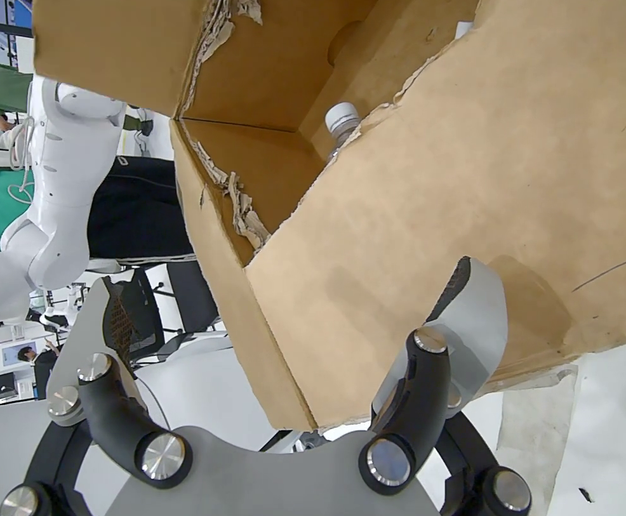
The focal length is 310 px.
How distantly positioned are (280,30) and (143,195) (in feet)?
2.28

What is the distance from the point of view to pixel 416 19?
0.855ft

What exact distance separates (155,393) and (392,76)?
47.2cm

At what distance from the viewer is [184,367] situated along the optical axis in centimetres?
42.7

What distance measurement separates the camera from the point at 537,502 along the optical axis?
257 mm

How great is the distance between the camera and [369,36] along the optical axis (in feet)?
0.96

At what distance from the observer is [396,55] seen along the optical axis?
280 mm

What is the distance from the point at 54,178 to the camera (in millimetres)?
412

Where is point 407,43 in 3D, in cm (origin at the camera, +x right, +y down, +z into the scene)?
(8.3, -19.1, 27.0)

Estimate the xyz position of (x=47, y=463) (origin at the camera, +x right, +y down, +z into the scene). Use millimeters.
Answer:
(-64, 50, 65)

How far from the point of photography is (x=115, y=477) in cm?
30.3

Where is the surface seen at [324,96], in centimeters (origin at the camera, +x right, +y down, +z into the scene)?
(0.9, -18.1, 34.0)

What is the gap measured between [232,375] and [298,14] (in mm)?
448

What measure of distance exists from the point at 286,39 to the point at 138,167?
718 millimetres

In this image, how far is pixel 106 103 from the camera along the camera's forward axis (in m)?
0.36

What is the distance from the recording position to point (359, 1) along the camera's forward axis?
27.2cm

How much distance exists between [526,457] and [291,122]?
0.40m

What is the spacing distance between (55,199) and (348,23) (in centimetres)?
48.0
